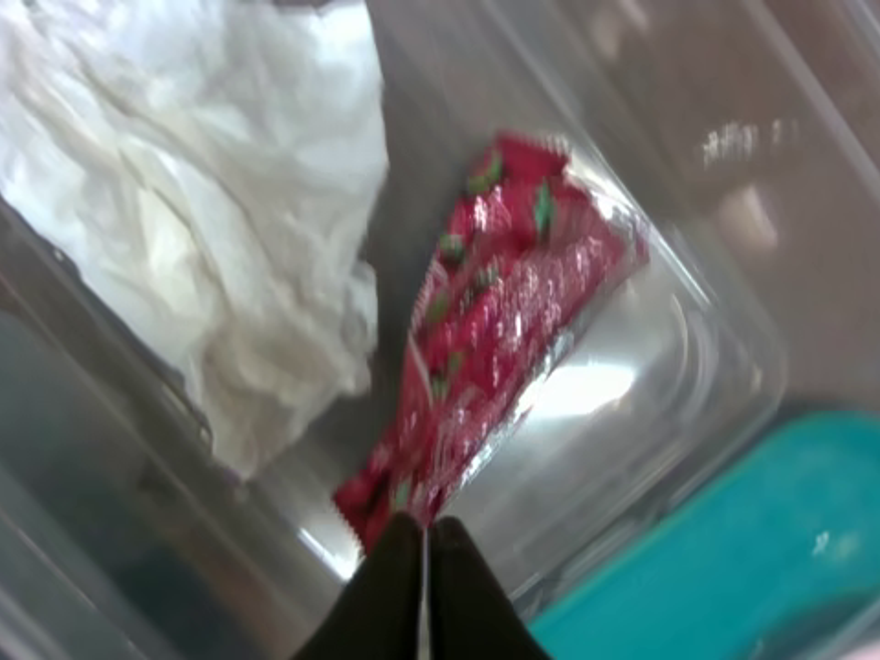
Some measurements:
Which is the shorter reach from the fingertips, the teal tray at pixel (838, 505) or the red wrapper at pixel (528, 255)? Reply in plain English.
Between the teal tray at pixel (838, 505) and the red wrapper at pixel (528, 255), the closer to the fingers is the red wrapper.

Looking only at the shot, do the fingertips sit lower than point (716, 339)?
Yes.

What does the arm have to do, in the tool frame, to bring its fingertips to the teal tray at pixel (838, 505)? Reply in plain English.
Using the gripper's own axes, the move from the fingertips to the teal tray at pixel (838, 505) is 15.4 cm right, 8.3 cm down and 9.9 cm forward.

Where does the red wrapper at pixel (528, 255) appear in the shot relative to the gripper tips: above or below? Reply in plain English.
In the shot, the red wrapper at pixel (528, 255) is above the gripper tips.

